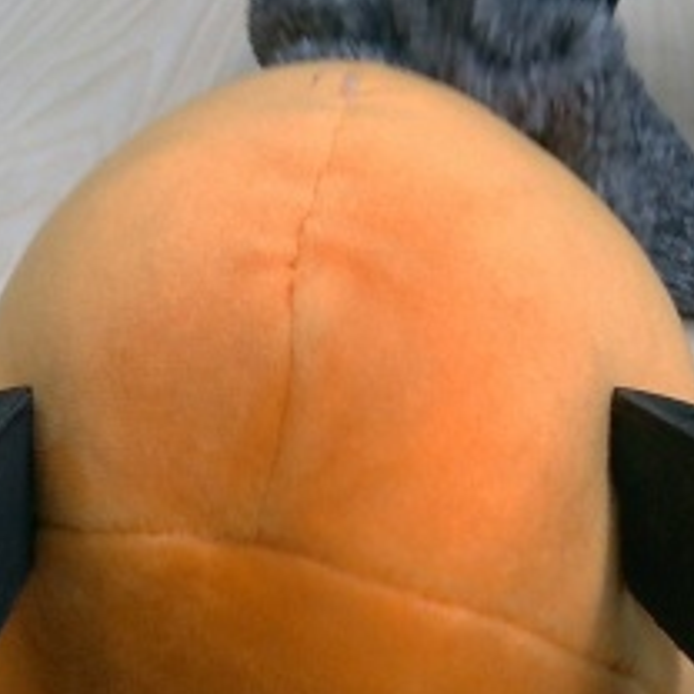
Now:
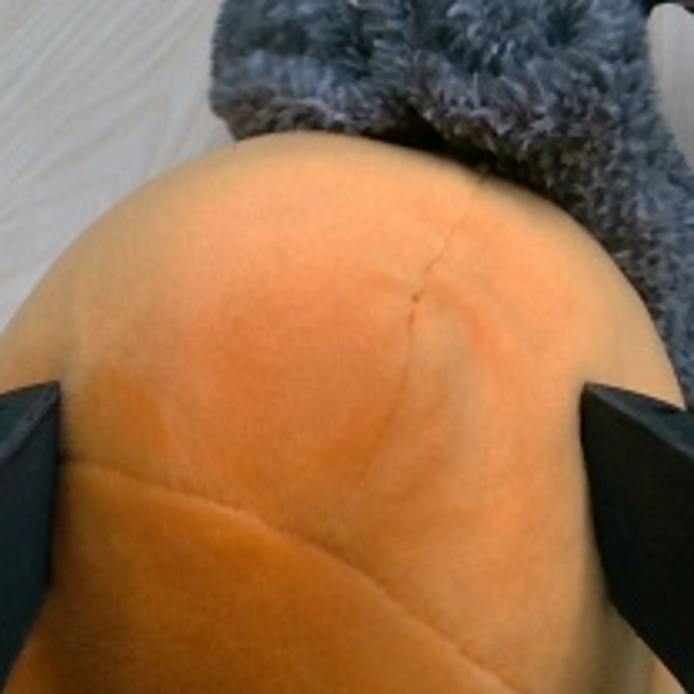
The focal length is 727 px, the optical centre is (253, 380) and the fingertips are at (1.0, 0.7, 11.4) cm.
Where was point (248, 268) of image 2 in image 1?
[276, 147]
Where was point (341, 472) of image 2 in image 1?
[353, 326]
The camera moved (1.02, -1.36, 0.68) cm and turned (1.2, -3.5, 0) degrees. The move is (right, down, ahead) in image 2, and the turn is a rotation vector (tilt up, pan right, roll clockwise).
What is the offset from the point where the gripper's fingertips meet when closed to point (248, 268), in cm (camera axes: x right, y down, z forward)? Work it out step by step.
Match in image 1: (276, 147)
Lens distortion: small
Corrected for the turn = (276, 147) rotated by (-1.2, 3.5, 0) degrees = (320, 163)
Shift in y = 163 - 268 = -105 px
Pixels from centre = 163 - 380 = -217 px
Depth = (focal length * move down - pixels from centre * move ahead) / shift = (727 * (-1.36) - (-217) * 0.68) / (-105) = (-988.72 - (-147.56)) / (-105) = -841.16 / (-105) = 8.0 cm
Right of the camera = (x - centre x) * depth / focal length = (248 - 253) * 8.0 / 727 = -0.1 cm
Down from the camera = (y - centre y) * depth / focal length = (268 - 380) * 8.0 / 727 = -1.2 cm
From the fingertips = (right, down, depth) - fingertips = (-0.1, -1.2, 8.0) - (1.0, 0.7, 11.4) = (-1.1, -1.9, -3.4) cm
Would closing now pinch that exact spot? no
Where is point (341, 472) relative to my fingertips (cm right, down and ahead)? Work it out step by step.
Match in image 1: (353, 326)
Lens distortion: small
Corrected for the turn = (353, 326) rotated by (-1.2, 3.5, 0) degrees = (399, 341)
Shift in y = 341 - 472 = -131 px
Pixels from centre = 341 - 380 = -39 px
Depth = (focal length * move down - pixels from centre * move ahead) / shift = (727 * (-1.36) - (-39) * 0.68) / (-131) = (-988.72 - (-26.52)) / (-131) = -962.2 / (-131) = 7.3 cm
Right of the camera = (x - centre x) * depth / focal length = (341 - 253) * 7.3 / 727 = 0.9 cm
Down from the camera = (y - centre y) * depth / focal length = (472 - 380) * 7.3 / 727 = 0.9 cm
From the fingertips = (right, down, depth) - fingertips = (0.9, 0.9, 7.3) - (1.0, 0.7, 11.4) = (-0.1, 0.2, -4.1) cm
Would closing now pinch that exact spot? maybe
